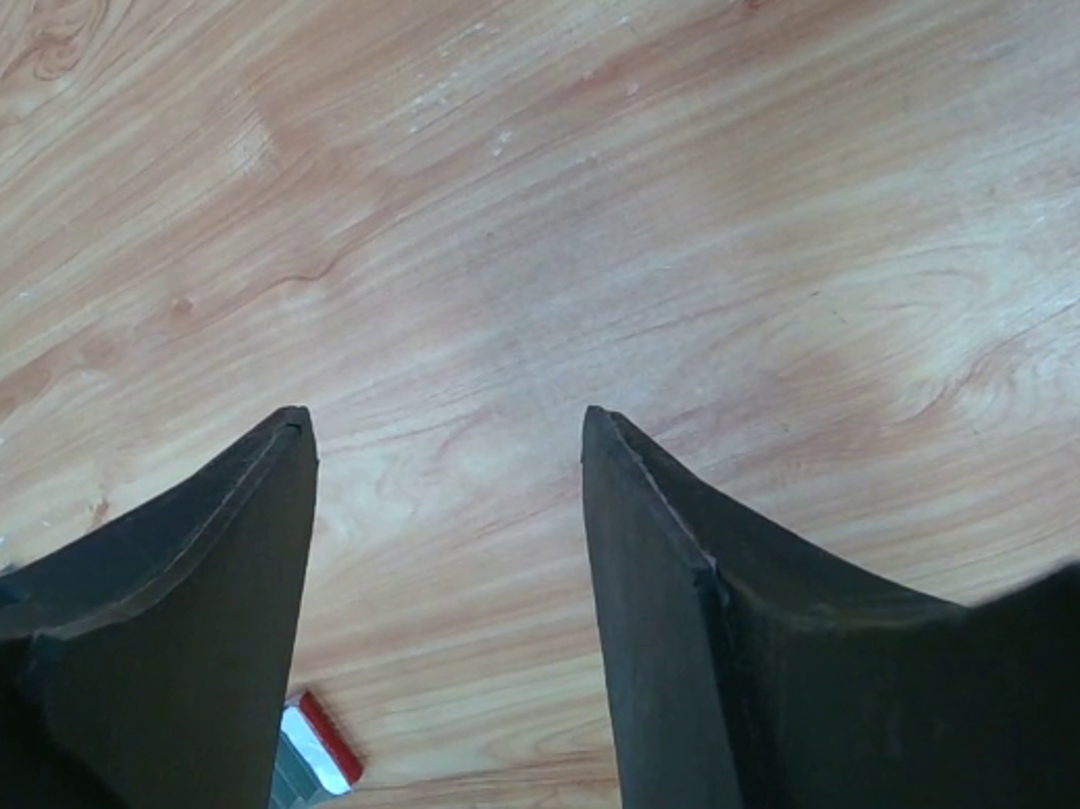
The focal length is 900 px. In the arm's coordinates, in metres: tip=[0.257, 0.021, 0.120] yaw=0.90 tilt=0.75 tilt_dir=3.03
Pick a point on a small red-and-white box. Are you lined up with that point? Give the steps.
Small red-and-white box: pixel (315, 743)
Spot straight below the gripper: (606, 288)
Gap right in the image ≈ -0.103 m
Gap up in the image ≈ -0.181 m
Image right, in the arm's axes = (cos(yaw), sin(yaw)) = (cos(0.90), sin(0.90)) = (0.622, 0.783)
Image up, in the arm's axes = (-sin(yaw), cos(yaw)) = (-0.783, 0.622)
Move = gap right * image right + gap up * image up = -0.103 * (0.622, 0.783) + (-0.181) * (-0.783, 0.622) = (0.078, -0.193) m
Target = tip + move = (0.257, 0.021) + (0.078, -0.193) = (0.335, -0.172) m
Length of the move = sqrt(0.078^2 + (-0.193)^2) = 0.208 m
Lined up (within 0.02 m)? 0.208 >= 0.02, so no
